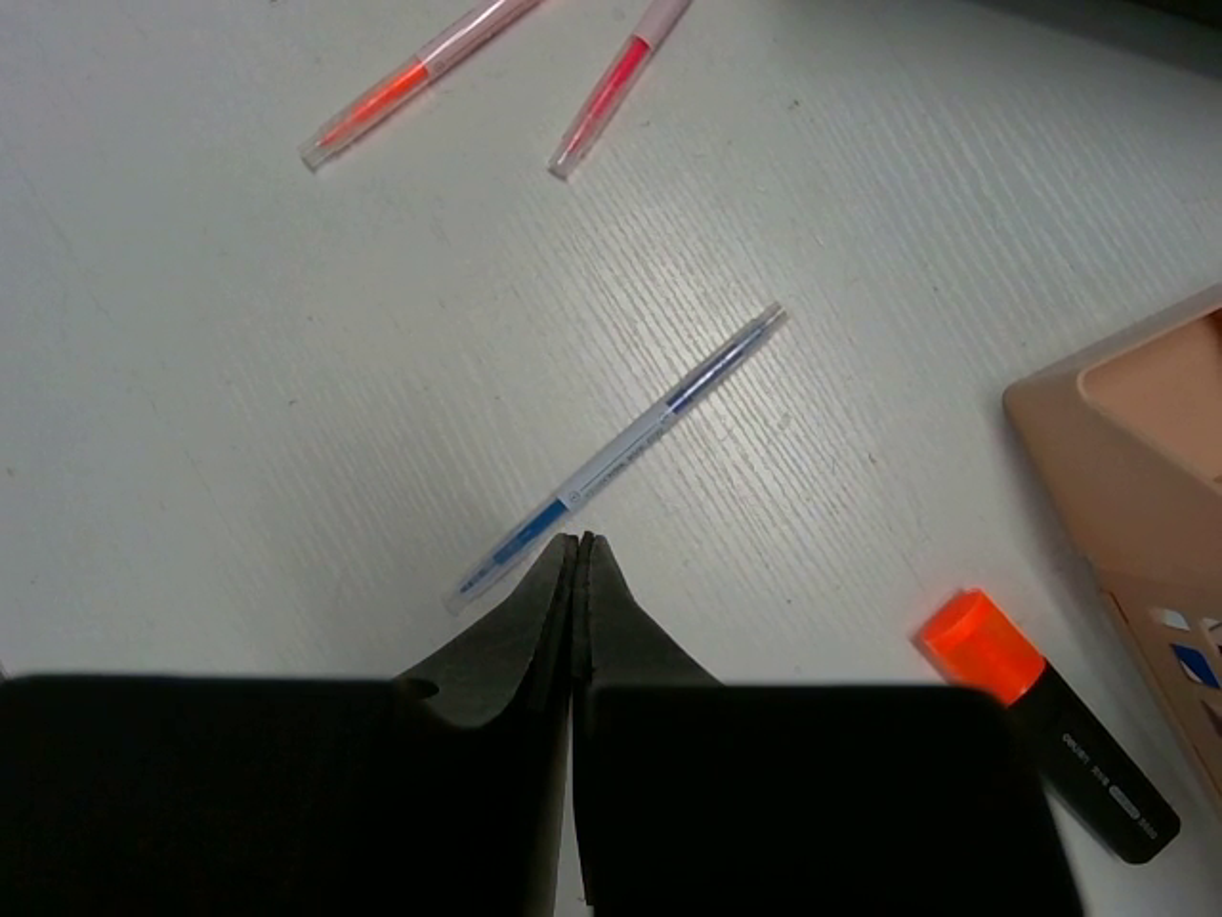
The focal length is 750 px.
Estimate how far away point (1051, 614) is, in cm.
25.8
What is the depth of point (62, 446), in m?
0.26
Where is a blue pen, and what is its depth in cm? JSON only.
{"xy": [631, 444], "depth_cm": 25.4}
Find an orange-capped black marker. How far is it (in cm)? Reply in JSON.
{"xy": [1051, 726], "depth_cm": 24.2}
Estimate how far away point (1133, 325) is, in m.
0.26
